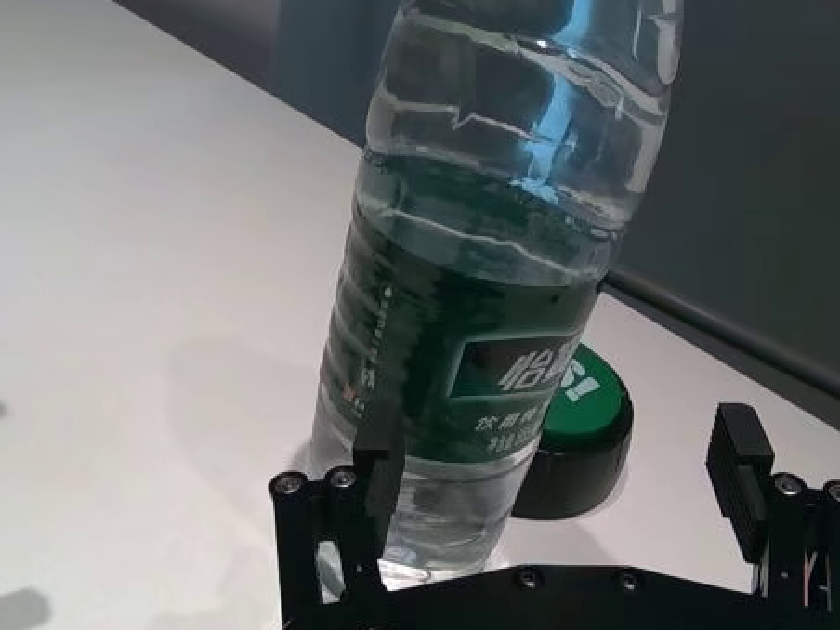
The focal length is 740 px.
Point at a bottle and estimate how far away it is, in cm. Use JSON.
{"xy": [489, 249], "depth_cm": 15.0}
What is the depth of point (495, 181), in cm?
14.3
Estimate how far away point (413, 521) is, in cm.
19.4
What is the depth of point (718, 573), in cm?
27.0
